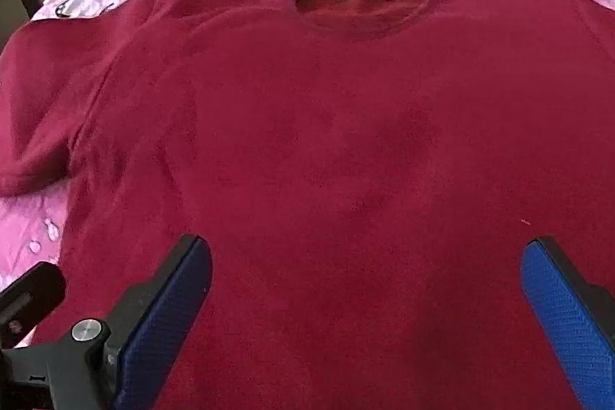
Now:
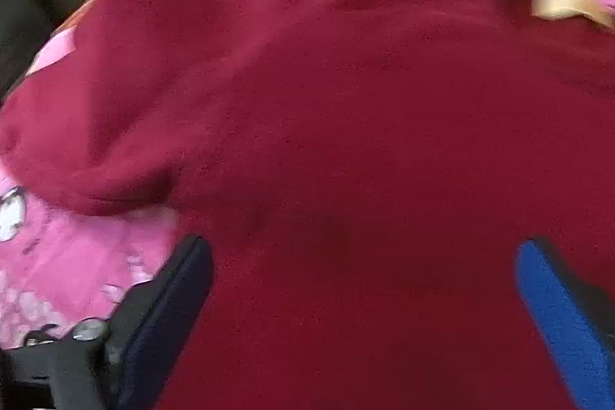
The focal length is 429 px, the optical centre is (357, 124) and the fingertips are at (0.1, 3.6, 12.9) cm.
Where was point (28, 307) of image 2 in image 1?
out of view
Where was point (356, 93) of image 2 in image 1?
[178, 68]
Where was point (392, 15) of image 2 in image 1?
[212, 15]
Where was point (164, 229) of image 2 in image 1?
[67, 193]
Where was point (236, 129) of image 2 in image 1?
[103, 107]
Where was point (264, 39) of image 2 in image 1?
[123, 44]
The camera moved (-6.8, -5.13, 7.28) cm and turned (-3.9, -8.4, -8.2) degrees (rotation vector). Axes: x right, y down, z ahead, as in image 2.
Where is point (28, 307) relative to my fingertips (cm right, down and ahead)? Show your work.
Same point in image 1: out of view, so can't triangulate
Depth ≈ 18.0 cm
Right of the camera ≈ -19.5 cm
Down from the camera ≈ 10.8 cm
From the fingertips = (right, down, depth) - fingertips = (-19.5, 10.8, 18.0) - (0.1, 3.6, 12.9) = (-19.6, 7.2, 5.1) cm
Between the fingers? no
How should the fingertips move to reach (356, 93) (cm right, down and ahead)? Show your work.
Same point in image 1: (178, 68)
Lens distortion: too large to triangulate
Depth ≈ 18.8 cm
Right of the camera = (x - centre x) × depth / focal length = (356 - 357) × 18.8 / 429 = 0.0 cm
Down from the camera = (y - centre y) × depth / focal length = (93 - 124) × 18.8 / 429 = -1.4 cm
From the fingertips = (right, down, depth) - fingertips = (0.0, -1.4, 18.8) - (0.1, 3.6, 12.9) = (-0.1, -5.0, 5.9) cm
Between the fingers? no
